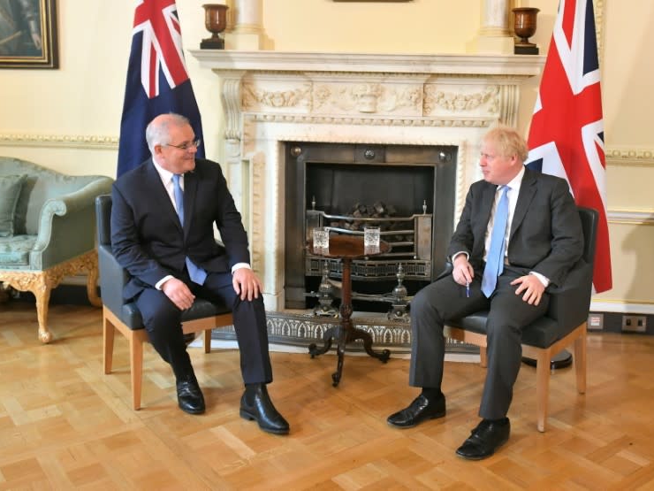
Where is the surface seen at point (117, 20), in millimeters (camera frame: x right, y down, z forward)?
(-1217, -1301, 4038)

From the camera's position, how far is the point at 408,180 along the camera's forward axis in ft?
13.5

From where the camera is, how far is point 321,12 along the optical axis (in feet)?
12.5

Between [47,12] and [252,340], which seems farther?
[47,12]

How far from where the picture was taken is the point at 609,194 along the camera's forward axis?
12.6 feet

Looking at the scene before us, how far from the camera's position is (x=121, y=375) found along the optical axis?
3.22m

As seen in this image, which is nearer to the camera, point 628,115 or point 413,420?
point 413,420

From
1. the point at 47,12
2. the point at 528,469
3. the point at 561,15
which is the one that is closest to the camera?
the point at 528,469

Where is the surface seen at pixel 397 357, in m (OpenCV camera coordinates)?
(0.35, 0.57, 3.52)

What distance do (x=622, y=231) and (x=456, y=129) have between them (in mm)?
1095

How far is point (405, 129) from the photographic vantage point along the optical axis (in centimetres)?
379

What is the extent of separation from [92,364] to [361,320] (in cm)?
136

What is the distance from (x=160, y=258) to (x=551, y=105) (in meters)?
1.97

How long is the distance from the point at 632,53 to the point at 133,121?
105 inches

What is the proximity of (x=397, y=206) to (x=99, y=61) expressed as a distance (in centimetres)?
196

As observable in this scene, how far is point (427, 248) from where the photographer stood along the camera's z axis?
13.3 ft

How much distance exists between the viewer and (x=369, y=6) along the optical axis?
379 cm

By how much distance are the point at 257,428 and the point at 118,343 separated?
49.5 inches

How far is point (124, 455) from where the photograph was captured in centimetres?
247

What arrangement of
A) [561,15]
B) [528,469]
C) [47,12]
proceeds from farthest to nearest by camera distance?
[47,12] → [561,15] → [528,469]

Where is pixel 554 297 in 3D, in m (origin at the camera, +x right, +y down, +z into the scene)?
(0.88, 0.20, 2.70)

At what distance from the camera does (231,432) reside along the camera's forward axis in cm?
266

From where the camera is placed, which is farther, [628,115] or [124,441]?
[628,115]
